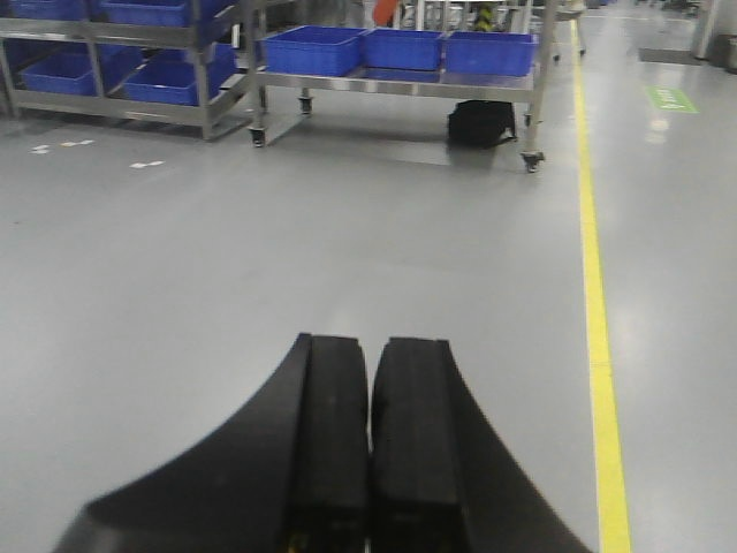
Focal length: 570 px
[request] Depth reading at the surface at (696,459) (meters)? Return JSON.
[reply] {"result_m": 1.24}
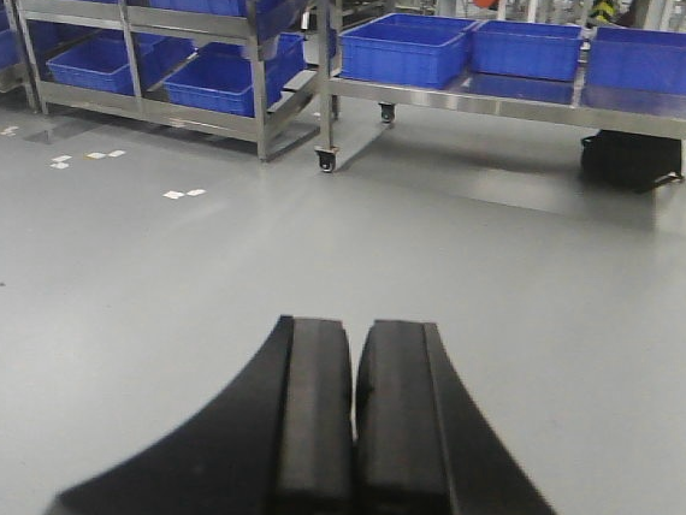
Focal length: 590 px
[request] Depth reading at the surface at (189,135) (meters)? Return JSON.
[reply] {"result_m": 2.70}
